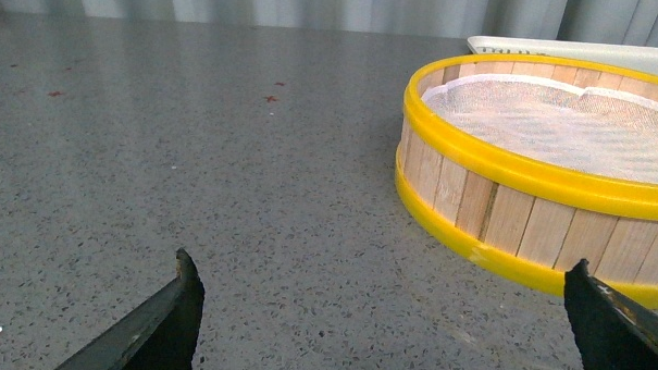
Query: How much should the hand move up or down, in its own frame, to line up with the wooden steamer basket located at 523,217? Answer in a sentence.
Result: It's 44 millimetres down in the gripper's frame.
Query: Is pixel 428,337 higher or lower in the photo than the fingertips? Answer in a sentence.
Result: Pixel 428,337 is lower in the photo.
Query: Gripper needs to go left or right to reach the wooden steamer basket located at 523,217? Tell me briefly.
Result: Right!
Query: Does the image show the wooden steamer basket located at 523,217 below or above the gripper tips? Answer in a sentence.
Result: In the image, the wooden steamer basket located at 523,217 is above the gripper tips.
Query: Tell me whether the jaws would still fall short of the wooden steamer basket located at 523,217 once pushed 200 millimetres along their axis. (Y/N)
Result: N
